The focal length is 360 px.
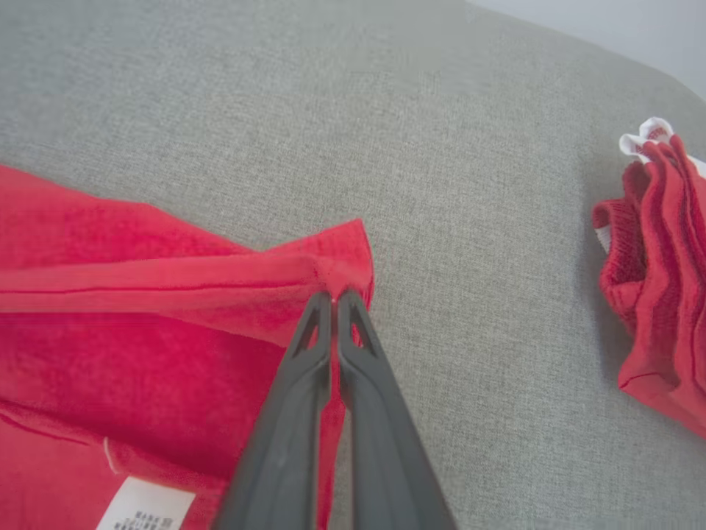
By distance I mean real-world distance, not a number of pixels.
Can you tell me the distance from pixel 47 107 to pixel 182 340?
0.142 meters

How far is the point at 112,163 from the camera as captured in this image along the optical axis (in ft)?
0.570

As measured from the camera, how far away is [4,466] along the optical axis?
0.119 metres

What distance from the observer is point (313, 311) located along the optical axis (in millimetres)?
92

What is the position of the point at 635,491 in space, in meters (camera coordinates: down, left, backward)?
(0.110, -0.138, -0.164)

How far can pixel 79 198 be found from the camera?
0.160m

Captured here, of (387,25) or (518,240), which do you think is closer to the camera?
(518,240)

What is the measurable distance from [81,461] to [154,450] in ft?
0.080

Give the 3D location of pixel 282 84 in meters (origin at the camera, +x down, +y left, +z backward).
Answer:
(-0.103, 0.040, -0.213)

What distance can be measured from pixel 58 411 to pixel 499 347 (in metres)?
0.192

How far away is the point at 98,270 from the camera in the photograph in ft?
0.467

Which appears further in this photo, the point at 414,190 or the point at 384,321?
the point at 414,190

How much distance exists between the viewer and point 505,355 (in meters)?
0.175

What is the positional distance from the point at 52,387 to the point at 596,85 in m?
0.387

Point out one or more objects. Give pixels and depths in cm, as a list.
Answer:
- garment [60, 330]: 14.3 cm

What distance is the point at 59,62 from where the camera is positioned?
7.56 inches

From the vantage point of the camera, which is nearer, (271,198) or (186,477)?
(186,477)

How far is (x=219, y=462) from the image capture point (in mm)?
133
